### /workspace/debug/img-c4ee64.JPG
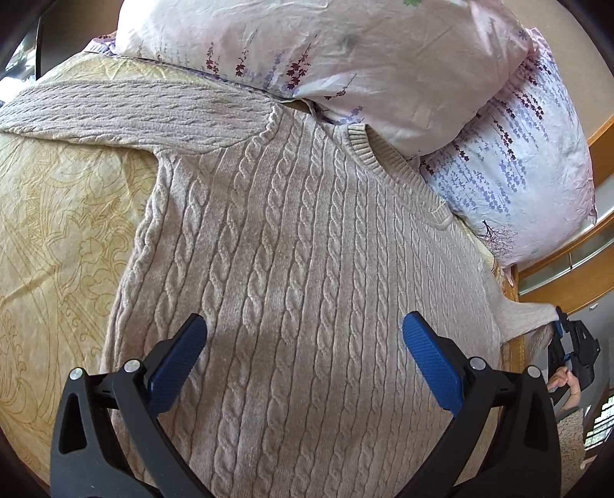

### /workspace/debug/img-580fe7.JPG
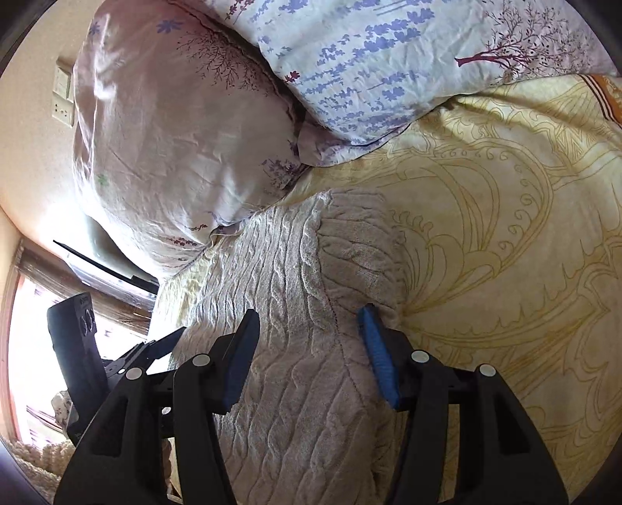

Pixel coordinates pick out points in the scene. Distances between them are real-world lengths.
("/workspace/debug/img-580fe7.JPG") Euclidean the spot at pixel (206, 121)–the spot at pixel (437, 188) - 7.9 inches
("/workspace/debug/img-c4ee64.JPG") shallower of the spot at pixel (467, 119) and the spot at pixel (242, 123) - The spot at pixel (242, 123)
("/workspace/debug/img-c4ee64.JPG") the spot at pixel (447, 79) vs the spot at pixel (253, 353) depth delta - 2.3 inches
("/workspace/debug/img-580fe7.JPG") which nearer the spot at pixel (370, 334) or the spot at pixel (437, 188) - The spot at pixel (370, 334)
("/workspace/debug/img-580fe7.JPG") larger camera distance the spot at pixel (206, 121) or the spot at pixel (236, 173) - The spot at pixel (236, 173)
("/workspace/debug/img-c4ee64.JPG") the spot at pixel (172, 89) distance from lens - 6.7 inches
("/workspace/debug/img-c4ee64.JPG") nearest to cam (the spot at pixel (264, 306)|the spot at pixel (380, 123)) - The spot at pixel (264, 306)
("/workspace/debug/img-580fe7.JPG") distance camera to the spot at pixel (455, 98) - 5.6 inches
